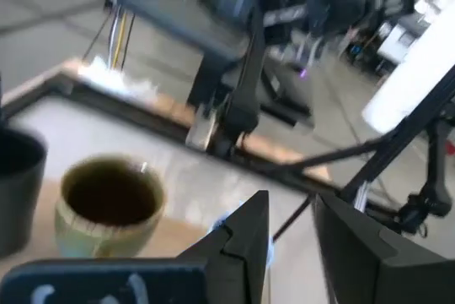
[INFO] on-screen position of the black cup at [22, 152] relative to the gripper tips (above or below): above
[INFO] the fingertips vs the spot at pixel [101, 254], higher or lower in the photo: higher
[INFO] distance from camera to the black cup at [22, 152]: 26.4 centimeters
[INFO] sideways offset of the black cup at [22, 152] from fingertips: 25.2 centimeters left
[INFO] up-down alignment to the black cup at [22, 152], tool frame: 3.3 centimeters down
